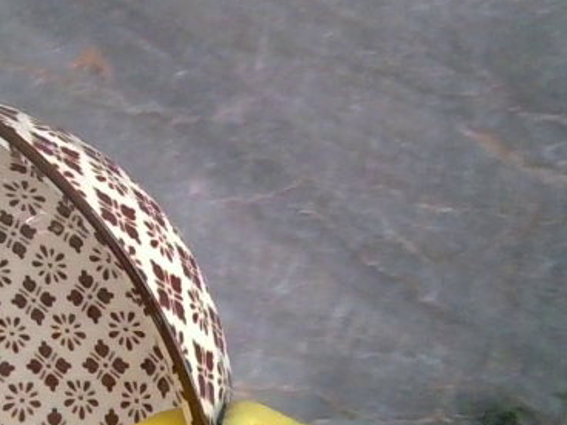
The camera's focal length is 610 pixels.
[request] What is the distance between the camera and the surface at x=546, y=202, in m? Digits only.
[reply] 0.399
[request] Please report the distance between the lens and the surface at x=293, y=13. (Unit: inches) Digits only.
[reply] 13.0
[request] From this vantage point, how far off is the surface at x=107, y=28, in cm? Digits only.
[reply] 28.8
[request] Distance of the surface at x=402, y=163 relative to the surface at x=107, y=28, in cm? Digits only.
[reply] 17.9
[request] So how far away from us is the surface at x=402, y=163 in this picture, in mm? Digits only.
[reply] 356
